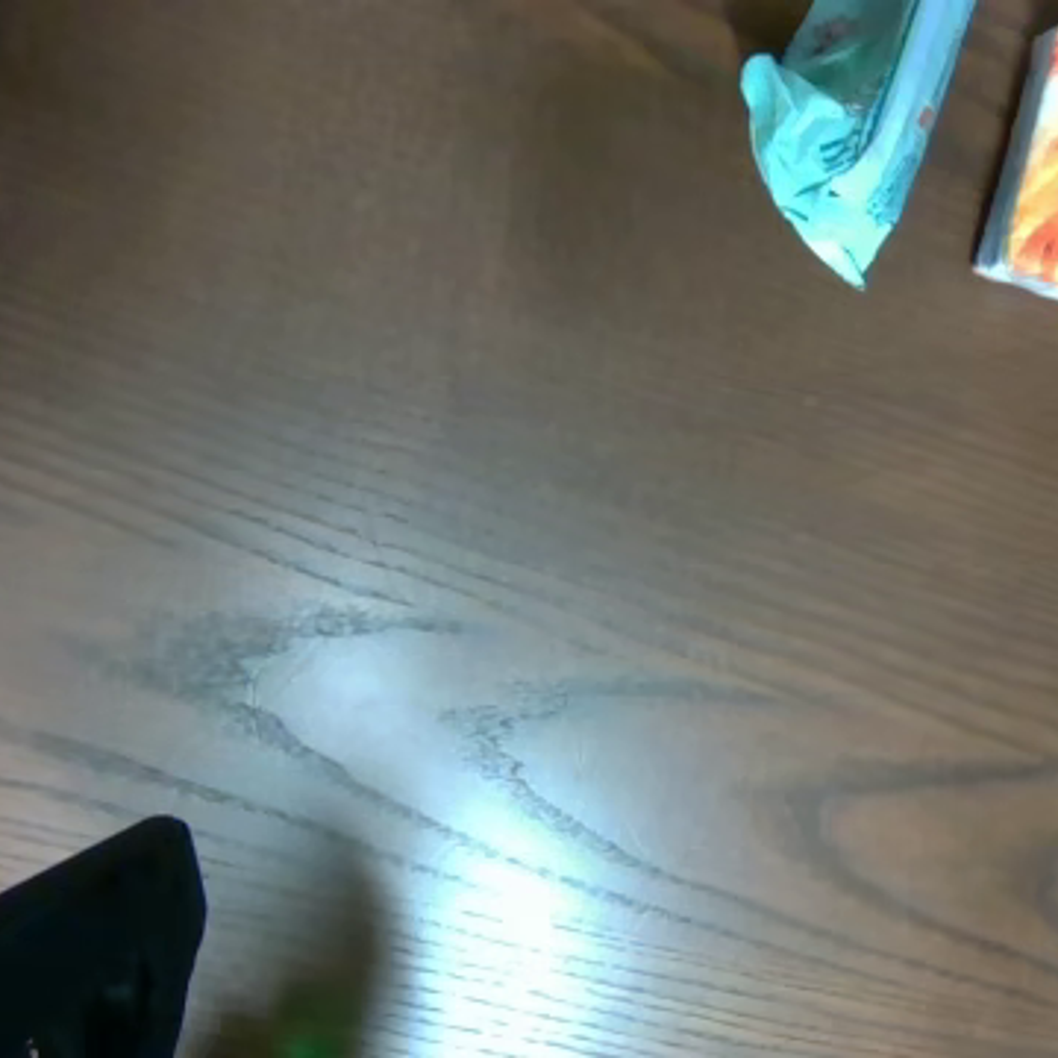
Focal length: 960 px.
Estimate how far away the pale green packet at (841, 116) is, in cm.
27.7
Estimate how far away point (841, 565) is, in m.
0.322
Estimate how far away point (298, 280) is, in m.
0.285
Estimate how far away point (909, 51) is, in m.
0.258
